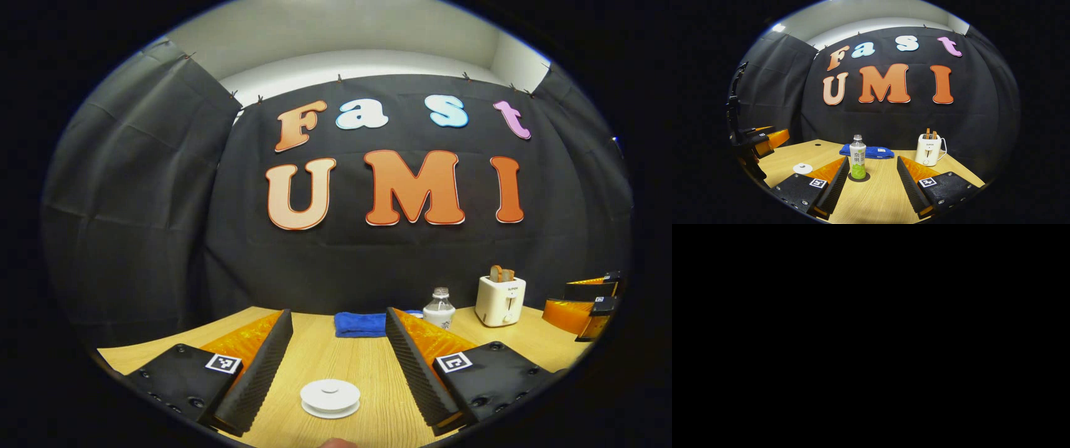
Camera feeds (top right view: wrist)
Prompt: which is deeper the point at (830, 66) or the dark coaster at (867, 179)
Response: The point at (830, 66), it's more distant.

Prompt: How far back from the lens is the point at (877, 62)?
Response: It's roughly 66.0 centimeters from the lens.

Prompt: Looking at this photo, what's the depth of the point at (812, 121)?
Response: The point at (812, 121) sits about 89.7 centimeters away.

